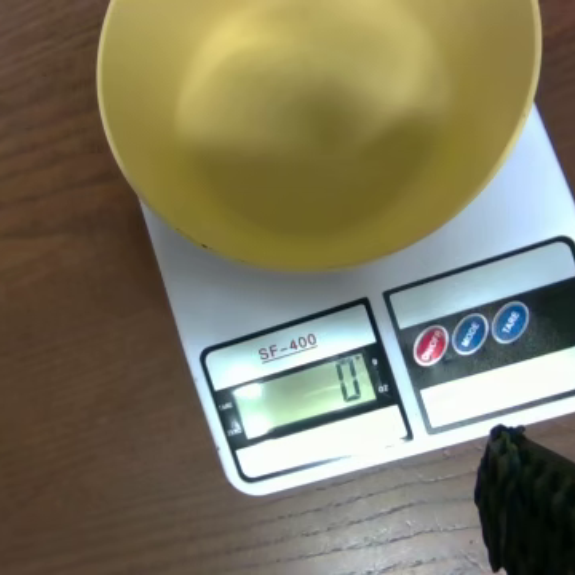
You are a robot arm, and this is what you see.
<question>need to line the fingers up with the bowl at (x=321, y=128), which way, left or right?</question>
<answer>For the bowl at (x=321, y=128), it's right.</answer>
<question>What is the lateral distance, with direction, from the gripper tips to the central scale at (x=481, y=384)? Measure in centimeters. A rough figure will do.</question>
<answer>From here, 9 cm right.</answer>
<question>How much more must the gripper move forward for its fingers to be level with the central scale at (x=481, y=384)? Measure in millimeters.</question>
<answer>84 mm ahead.</answer>
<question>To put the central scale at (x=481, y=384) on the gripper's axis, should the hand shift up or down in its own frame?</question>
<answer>You'd move down.</answer>
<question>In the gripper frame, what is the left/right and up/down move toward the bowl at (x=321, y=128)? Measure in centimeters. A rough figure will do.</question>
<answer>You'd move 3 cm right and 4 cm up.</answer>
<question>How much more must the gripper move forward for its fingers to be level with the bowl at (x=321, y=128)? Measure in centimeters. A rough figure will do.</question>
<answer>12 cm forward.</answer>
